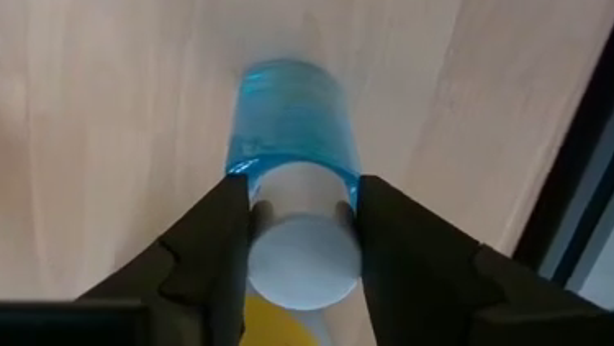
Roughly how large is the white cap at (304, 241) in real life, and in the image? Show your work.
Physical span ≈ 2.8 cm
Endpoints: (304, 163), (304, 309)
Span in the image = 309 − 163 = 146 px
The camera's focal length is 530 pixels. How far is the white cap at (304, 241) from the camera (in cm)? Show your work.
Depth = focal length × physical span ÷ span in the image = 530 × 2.8 ÷ 146 = 10.2 cm
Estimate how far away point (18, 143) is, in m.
0.201
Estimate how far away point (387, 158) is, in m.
0.191
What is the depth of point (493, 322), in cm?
5.5
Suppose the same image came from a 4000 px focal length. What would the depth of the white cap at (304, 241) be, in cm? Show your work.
Depth = focal length × physical span ÷ span in the image = 4000 × 2.8 ÷ 146 = 76.7 cm
